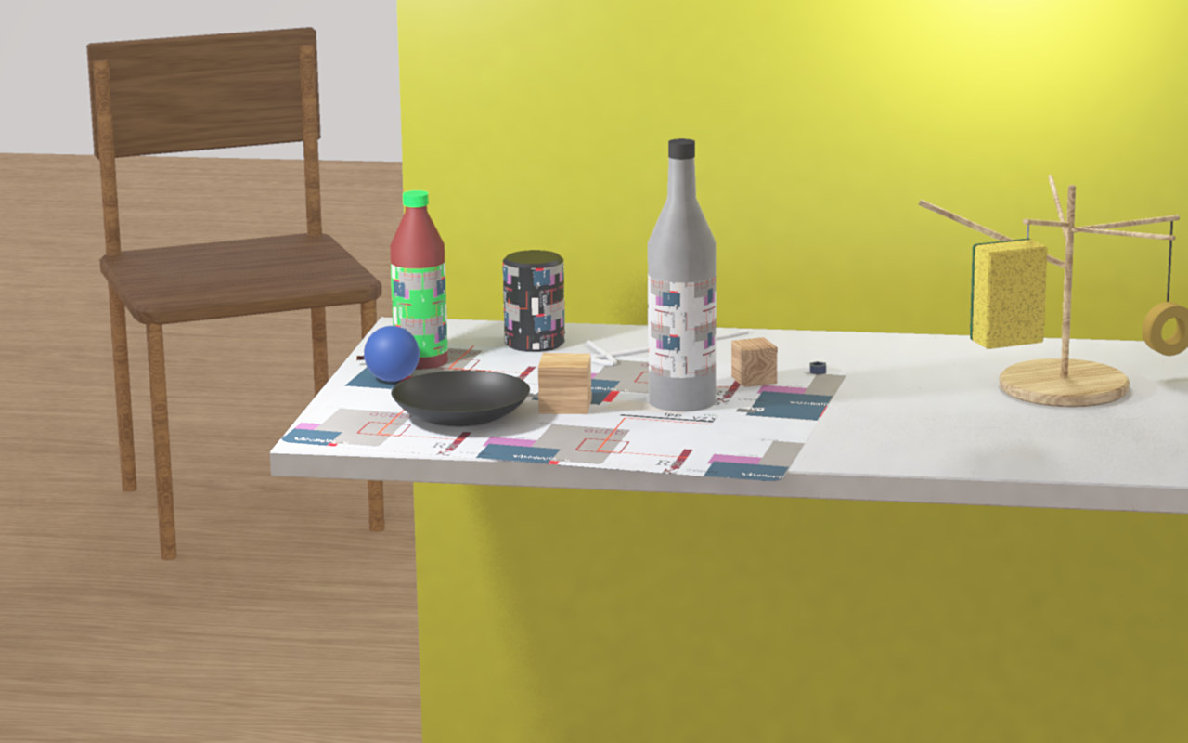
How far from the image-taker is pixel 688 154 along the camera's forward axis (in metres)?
2.953

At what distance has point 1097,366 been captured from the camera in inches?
122.56

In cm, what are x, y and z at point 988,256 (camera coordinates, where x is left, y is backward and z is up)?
(-42.3, -287.6, 12.3)

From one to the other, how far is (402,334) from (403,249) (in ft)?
0.343

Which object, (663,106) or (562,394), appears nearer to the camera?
(562,394)

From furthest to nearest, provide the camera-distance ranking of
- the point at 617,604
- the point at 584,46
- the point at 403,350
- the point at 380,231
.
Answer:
the point at 380,231 → the point at 617,604 → the point at 584,46 → the point at 403,350

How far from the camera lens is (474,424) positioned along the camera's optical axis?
116.68 inches

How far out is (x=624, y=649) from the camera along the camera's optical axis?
12.120ft

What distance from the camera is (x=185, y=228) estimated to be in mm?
7006

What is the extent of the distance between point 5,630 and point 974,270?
6.973ft

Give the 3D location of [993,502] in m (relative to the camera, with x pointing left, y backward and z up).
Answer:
(-0.416, -2.797, -0.137)

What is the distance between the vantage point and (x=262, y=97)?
495.9 centimetres

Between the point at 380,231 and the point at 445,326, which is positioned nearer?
the point at 445,326

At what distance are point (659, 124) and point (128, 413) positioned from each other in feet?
6.144

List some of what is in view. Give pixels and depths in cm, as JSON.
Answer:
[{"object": "nut", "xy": [818, 368], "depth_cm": 313.8}]

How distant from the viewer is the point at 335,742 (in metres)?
4.005

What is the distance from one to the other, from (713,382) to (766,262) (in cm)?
50.4

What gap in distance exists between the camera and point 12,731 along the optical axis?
13.311 ft
